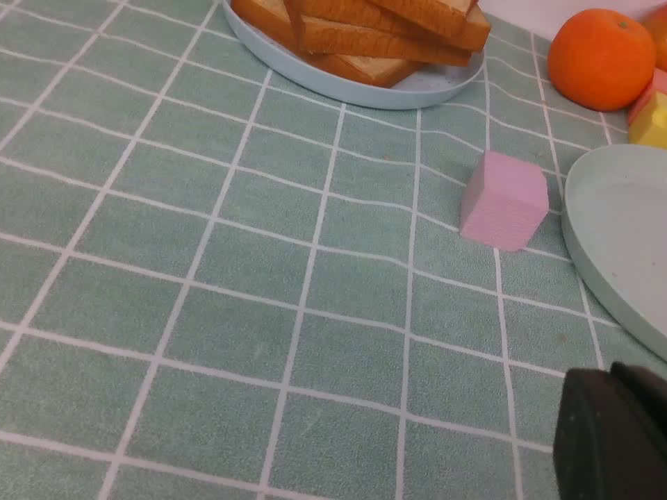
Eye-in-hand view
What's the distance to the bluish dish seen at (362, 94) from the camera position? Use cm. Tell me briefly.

The camera is separated from the bluish dish seen at (362, 94) by 37.0 centimeters.

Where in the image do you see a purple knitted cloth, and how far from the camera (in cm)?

No purple knitted cloth in view, so I can't say.

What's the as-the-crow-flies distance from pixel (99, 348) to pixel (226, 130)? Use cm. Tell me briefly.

The distance from pixel (99, 348) to pixel (226, 130) is 15.0 centimeters.

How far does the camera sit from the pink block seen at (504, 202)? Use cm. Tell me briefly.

Looking through the camera, the pink block seen at (504, 202) is about 30.3 centimeters away.

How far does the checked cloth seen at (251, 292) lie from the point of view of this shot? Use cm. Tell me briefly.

The distance from the camera to the checked cloth seen at (251, 292) is 25.2 centimeters.

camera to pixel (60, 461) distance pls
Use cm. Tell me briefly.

Seen from the camera, pixel (60, 461) lies at a depth of 18.4 centimeters.

